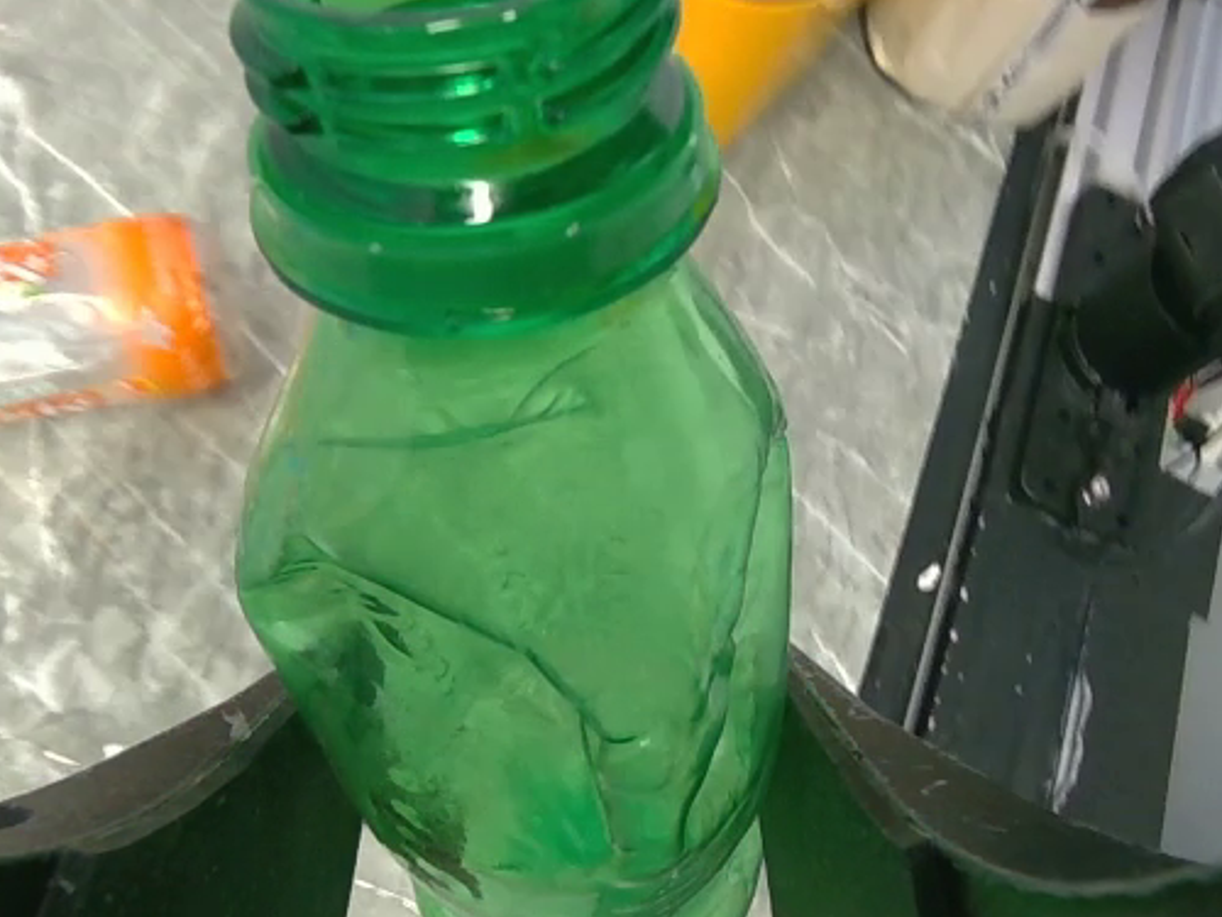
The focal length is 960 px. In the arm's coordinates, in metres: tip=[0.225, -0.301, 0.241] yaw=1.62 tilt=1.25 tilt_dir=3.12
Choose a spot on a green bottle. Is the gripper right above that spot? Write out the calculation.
Green bottle: pixel (514, 610)
Where the gripper would land: (569, 655)
Offset right in the picture ≈ -0.016 m
Offset up in the picture ≈ -0.012 m, after correcting for the viewing angle (in raw pixels, the point is above the landing spot)
Picture right, in the arm's axes = (cos(yaw), sin(yaw)) = (cos(1.62), sin(1.62)) = (-0.049, 0.999)
Picture up, in the arm's axes = (-sin(yaw), cos(yaw)) = (-0.999, -0.049)
Move = offset right × picture right + offset up × picture up = -0.016 × (-0.049, 0.999) + (-0.012) × (-0.999, -0.049) = (0.013, -0.015) m
Goal = tip + move = (0.225, -0.301) + (0.013, -0.015) = (0.238, -0.316) m
Length of the move = √(0.013² + (-0.015)²) = 0.01985 m
Lined up (within 0.02 m)? 0.01985 < 0.02, so yes
